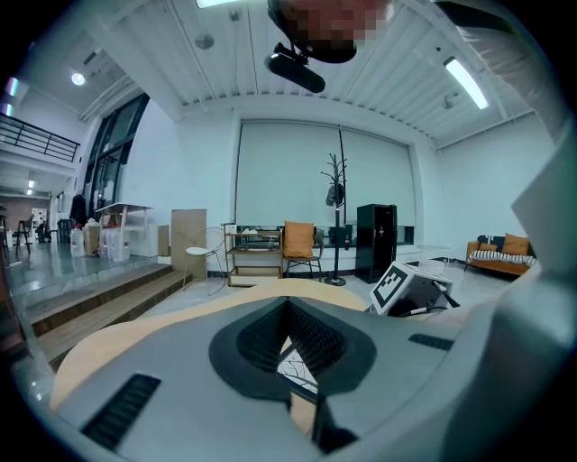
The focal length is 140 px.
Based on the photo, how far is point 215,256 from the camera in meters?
1.849

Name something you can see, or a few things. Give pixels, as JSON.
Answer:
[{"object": "coat stand", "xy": [339, 207]}]

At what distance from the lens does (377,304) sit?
14.6 cm

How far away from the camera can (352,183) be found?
2.143 metres

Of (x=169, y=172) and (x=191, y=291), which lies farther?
(x=169, y=172)

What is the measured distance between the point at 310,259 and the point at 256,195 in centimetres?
125.6

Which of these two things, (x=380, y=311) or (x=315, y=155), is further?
(x=315, y=155)

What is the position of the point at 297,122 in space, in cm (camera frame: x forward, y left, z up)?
(201.3, -17.4, 191.8)

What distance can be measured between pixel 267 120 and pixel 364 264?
9.233 ft

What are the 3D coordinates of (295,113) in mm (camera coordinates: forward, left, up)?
(1861, -136, 1985)

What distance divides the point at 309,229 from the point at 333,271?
76.7cm

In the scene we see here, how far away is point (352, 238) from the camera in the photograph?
2.166 m

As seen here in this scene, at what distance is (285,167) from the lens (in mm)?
2054

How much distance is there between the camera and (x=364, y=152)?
2137mm

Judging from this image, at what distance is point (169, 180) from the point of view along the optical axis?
175.1 centimetres

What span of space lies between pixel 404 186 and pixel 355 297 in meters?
2.963

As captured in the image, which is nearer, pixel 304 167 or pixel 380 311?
pixel 380 311

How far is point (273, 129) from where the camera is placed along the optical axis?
201.6 centimetres
